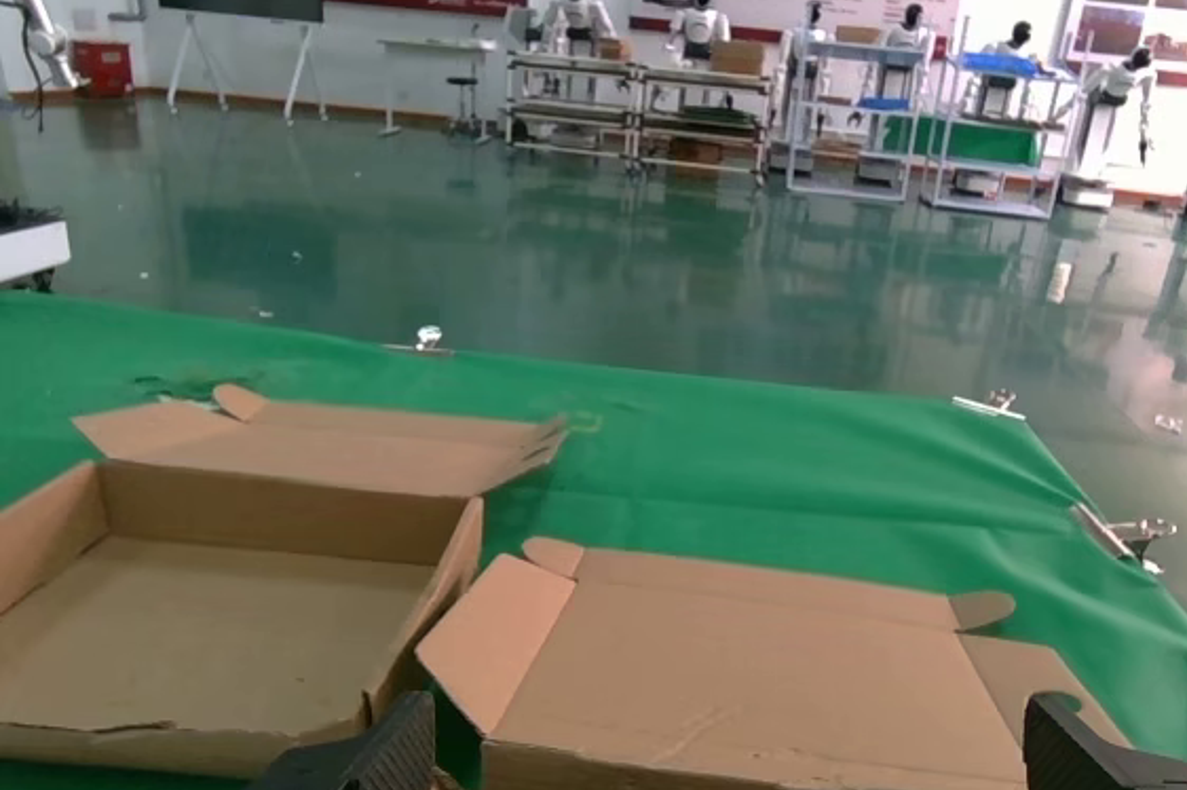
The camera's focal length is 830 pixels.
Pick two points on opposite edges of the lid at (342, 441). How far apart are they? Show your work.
Real size ≈ 31.4 cm
Opposite edges: (88, 416), (548, 463)
Apparent size = sqrt((548 - 88)^2 + (463 - 416)^2) = 462 px
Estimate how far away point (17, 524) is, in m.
0.44
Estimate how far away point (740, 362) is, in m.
3.34
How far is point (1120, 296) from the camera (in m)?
4.75
